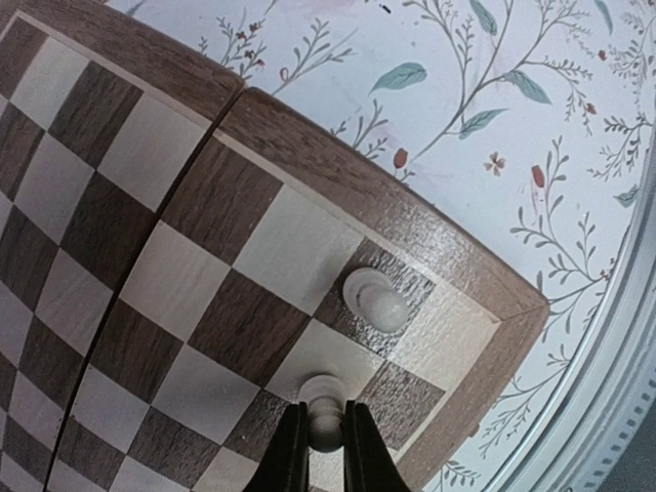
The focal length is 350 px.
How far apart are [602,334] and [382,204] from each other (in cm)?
16.2

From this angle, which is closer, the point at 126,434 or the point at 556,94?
the point at 126,434

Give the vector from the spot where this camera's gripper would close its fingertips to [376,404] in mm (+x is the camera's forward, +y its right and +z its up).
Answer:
(20, 18, -6)

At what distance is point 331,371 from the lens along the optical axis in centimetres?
11.1

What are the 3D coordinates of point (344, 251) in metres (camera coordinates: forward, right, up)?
(0.109, 0.006, -0.003)

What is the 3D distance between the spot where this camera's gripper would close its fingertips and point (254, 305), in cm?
4.1

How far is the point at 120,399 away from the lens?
0.104 meters

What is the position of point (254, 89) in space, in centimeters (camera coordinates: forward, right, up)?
(10.3, -2.3, 4.8)

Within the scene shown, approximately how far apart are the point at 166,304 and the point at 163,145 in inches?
2.02

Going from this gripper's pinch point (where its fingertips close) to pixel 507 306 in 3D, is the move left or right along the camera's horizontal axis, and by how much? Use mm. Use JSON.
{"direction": "right", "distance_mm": 68}

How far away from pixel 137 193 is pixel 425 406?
0.125 meters

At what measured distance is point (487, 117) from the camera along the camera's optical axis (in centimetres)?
13.7

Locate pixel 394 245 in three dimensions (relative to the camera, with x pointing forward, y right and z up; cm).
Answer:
(11.0, 2.2, -0.1)

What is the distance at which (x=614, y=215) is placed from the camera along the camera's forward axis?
5.83 inches

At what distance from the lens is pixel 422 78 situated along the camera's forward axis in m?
0.132

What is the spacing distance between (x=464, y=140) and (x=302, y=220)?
0.081 metres

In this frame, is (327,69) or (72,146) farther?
(327,69)

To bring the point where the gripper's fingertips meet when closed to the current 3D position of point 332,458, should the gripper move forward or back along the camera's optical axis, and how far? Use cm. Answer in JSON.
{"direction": "back", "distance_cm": 2.9}

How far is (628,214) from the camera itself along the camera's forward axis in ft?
0.491

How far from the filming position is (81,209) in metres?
0.098

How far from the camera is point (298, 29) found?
12.6 centimetres

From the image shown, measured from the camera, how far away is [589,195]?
0.476 feet

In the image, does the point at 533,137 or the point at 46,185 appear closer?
the point at 46,185

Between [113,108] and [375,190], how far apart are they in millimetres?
92

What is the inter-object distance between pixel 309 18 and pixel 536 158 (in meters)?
0.120
